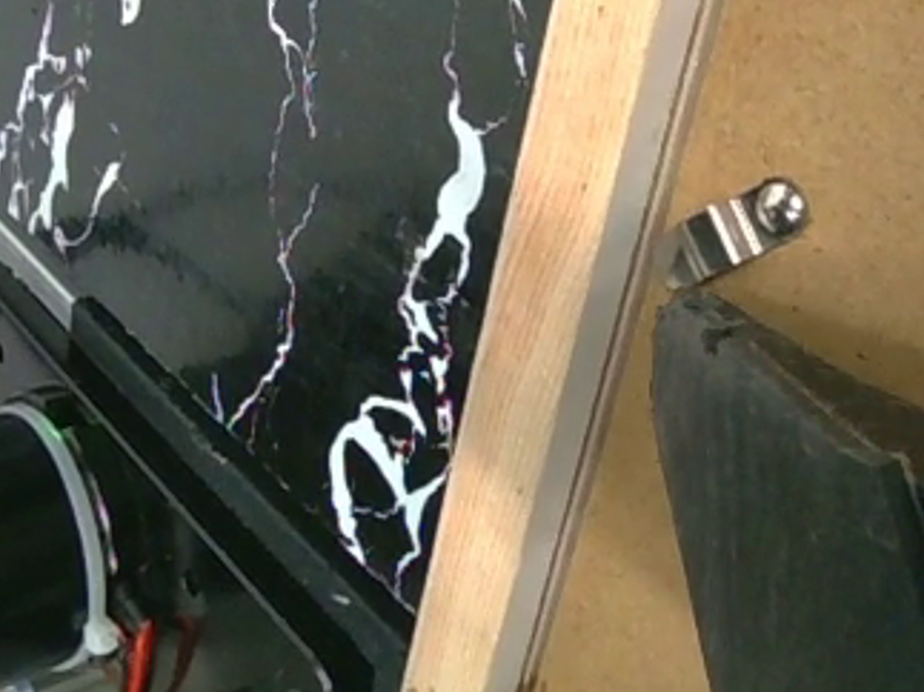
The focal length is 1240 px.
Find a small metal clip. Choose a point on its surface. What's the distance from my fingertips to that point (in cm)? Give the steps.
Where the fingertips would meet: at (294, 316), depth ~ 14.9 cm
Small metal clip: at (756, 221), depth ~ 14.3 cm
Ahead = object depth - fingertip depth = 14.3 - 14.9 = -0.6 cm
Right of the fingertips ~ 5.4 cm
Down from the fingertips ~ -1.2 cm
Distance = sqrt(ahead**2 + right**2 + down**2) = sqrt((-0.6)**2 + 5.4**2 + (-1.2)**2) = 5.6 cm
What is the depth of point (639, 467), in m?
0.16
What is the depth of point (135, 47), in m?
0.27
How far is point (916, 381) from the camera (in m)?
0.13
